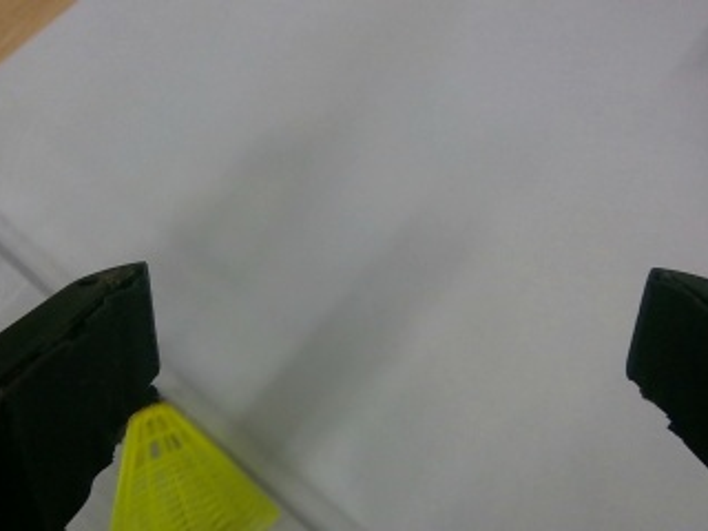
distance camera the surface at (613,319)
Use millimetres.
about 242mm
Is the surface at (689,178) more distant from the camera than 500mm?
nope
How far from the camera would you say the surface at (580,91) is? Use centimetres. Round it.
about 28cm
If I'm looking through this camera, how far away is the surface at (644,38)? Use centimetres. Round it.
about 29cm
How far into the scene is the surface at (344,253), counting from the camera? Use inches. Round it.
about 10in
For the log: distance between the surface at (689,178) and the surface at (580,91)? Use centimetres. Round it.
about 8cm
